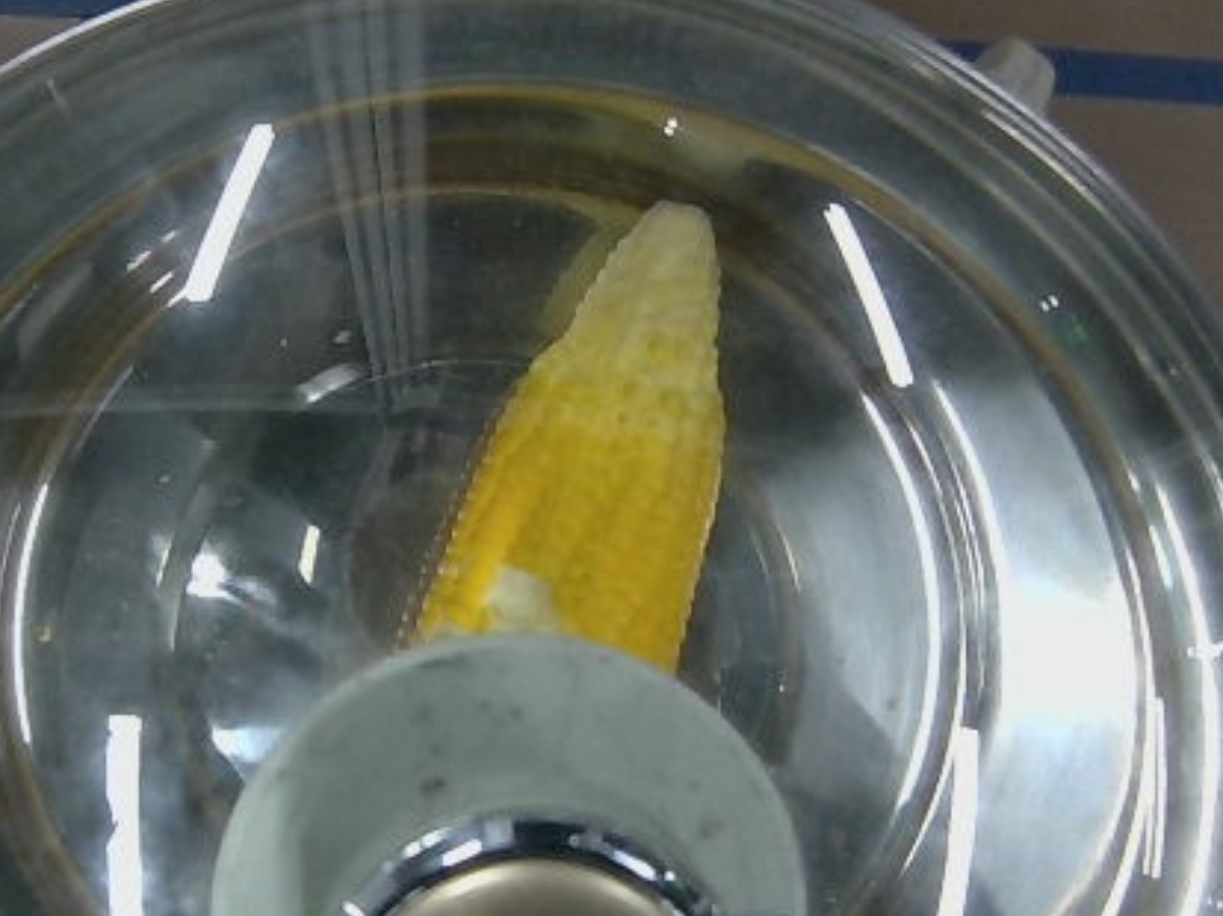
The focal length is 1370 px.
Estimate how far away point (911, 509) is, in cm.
23.6
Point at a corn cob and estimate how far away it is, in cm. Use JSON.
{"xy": [583, 518], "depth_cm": 23.6}
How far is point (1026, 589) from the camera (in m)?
0.223
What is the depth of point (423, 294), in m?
0.238
